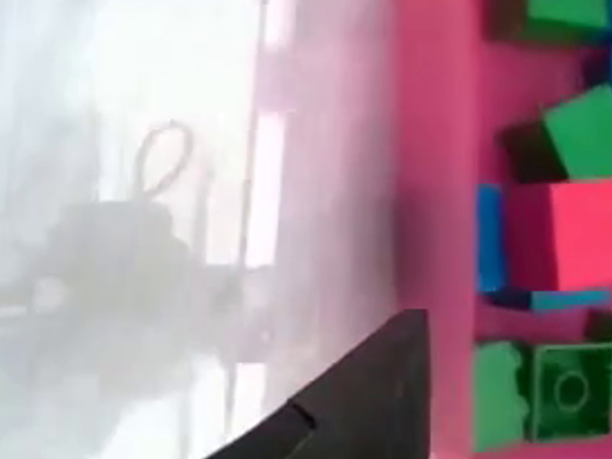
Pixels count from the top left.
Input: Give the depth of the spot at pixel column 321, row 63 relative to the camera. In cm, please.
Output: About 23.7 cm.
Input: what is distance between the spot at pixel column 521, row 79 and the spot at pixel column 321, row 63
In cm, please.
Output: About 7.2 cm.
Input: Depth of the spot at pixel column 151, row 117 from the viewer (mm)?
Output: About 224 mm.
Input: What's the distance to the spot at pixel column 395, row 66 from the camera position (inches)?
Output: About 9.5 in.
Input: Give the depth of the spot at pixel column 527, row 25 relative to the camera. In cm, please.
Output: About 22.5 cm.
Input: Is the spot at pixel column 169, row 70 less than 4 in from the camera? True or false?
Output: False.
